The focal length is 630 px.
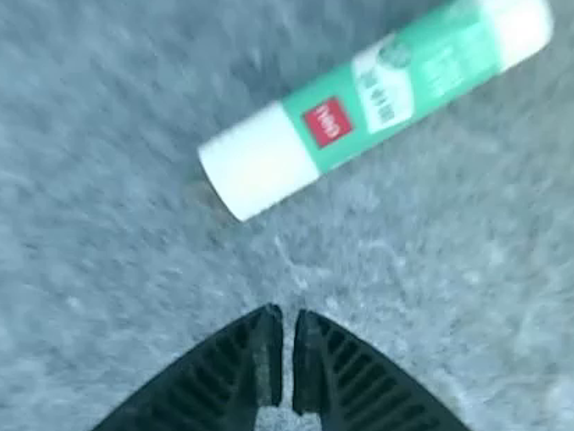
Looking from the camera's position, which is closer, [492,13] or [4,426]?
[492,13]

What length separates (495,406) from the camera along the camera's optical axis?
0.538 feet

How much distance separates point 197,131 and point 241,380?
7.0 cm

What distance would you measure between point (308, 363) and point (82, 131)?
0.274 feet

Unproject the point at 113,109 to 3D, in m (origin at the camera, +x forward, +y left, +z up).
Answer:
(0.157, 0.042, 0.026)

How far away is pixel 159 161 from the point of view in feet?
0.519

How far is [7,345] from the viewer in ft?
0.545

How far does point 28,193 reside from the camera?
160mm

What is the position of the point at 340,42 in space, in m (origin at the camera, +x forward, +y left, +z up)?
(0.152, -0.013, 0.042)

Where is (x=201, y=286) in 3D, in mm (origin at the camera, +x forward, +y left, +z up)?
(162, 22, -18)

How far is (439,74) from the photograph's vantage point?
0.460ft

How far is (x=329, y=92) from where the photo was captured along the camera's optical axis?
14.4cm

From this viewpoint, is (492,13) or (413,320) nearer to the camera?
(492,13)

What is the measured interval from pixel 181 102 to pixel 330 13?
0.042 meters

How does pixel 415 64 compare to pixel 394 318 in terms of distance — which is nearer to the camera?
pixel 415 64

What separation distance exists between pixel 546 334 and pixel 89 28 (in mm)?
138

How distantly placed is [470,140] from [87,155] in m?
0.095

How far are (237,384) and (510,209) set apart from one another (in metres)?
0.088

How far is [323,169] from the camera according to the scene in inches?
5.90

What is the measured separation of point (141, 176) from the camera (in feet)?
0.521

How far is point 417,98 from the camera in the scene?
142mm
